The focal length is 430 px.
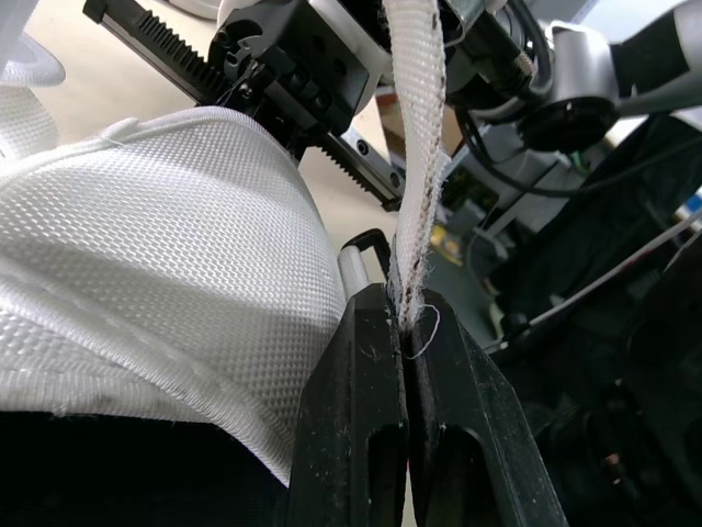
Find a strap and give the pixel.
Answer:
(418,165)

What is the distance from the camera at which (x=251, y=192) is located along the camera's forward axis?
0.109 m

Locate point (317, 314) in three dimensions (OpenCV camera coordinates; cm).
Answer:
(-0.8, 1.1, 9.4)

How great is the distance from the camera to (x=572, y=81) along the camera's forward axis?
0.888 feet

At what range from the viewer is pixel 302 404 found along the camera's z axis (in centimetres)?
6.3

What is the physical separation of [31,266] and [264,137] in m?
0.079

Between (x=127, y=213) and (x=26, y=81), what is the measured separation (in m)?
0.040

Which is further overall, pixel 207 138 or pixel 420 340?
pixel 207 138

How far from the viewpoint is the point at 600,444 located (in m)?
0.268

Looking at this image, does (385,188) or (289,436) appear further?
(385,188)

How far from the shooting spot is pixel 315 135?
14.5cm

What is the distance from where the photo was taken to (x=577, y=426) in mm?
292

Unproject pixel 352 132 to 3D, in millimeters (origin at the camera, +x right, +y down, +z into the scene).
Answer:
(0, -47, 153)

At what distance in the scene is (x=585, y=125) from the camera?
11.13 inches

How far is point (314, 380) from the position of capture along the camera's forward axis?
68mm

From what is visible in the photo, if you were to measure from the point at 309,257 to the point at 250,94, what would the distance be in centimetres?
6.2

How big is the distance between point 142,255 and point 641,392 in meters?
0.273

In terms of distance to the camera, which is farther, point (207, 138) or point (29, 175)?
point (207, 138)
